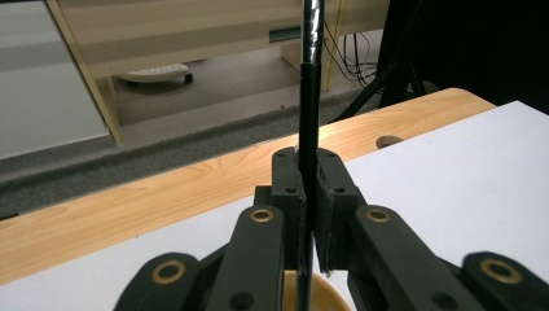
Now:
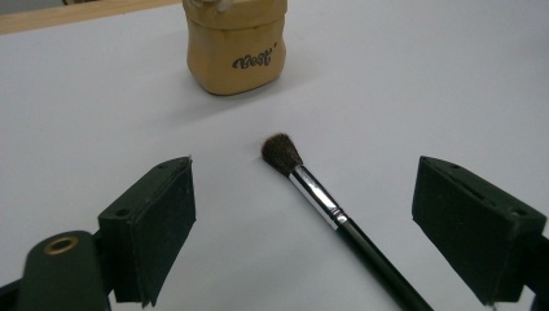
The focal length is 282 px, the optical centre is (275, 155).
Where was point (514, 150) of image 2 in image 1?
out of view
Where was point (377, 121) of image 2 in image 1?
out of view
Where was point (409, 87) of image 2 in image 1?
out of view
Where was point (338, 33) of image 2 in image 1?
hidden
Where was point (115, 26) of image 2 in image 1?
[124, 261]
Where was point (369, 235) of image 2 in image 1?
out of view
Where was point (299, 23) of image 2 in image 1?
hidden
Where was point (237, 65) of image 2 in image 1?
out of view
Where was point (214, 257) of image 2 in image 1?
out of view
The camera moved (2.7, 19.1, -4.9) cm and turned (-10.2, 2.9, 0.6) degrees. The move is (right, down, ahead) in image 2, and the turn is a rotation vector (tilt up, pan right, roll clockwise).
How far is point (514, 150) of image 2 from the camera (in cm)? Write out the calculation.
Match in image 1: out of view, so can't triangulate
Estimated depth ~ 21.8 cm
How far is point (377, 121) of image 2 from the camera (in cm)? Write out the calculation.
Match in image 1: out of view, so can't triangulate
Estimated depth ~ 23.1 cm
